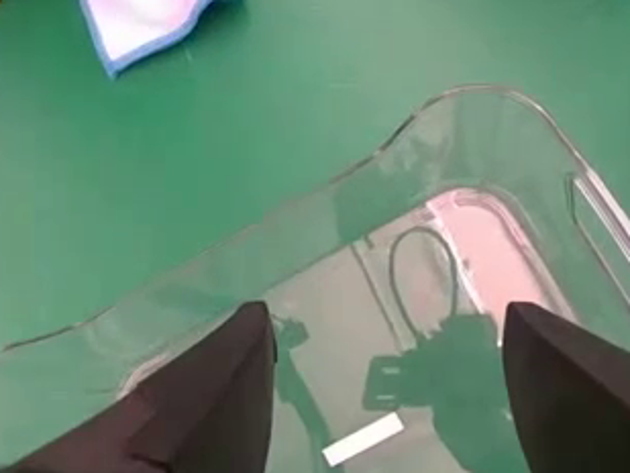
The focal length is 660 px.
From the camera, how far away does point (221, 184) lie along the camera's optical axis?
364 millimetres

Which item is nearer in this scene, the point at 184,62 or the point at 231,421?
the point at 231,421

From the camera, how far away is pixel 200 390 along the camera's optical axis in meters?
0.074

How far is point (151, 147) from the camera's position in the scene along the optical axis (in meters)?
0.378

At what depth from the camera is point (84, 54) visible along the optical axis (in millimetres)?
400

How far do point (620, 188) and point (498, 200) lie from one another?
0.058 meters

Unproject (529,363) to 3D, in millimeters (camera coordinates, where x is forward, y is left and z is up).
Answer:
(94, -31, -18)

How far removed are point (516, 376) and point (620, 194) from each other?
0.816 ft

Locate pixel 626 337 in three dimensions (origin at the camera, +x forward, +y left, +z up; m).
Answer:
(0.303, -0.145, -0.047)

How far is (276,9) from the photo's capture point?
0.375m

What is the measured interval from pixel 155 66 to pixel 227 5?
0.179ft

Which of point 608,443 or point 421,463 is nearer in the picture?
point 608,443

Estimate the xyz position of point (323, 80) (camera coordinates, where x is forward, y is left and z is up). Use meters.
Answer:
(0.361, -0.005, 0.085)

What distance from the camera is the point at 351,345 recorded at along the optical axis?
1.088 feet

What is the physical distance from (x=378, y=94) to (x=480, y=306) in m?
0.123

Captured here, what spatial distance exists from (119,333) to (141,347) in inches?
0.62

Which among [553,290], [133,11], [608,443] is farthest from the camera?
[133,11]

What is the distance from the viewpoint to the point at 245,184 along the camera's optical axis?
1.183 ft

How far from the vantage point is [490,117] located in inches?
13.21

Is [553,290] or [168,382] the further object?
[553,290]

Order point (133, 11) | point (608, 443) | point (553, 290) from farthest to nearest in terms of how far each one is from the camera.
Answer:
point (133, 11), point (553, 290), point (608, 443)

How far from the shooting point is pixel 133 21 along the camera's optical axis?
374 mm

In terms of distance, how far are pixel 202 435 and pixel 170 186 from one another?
1.038 ft
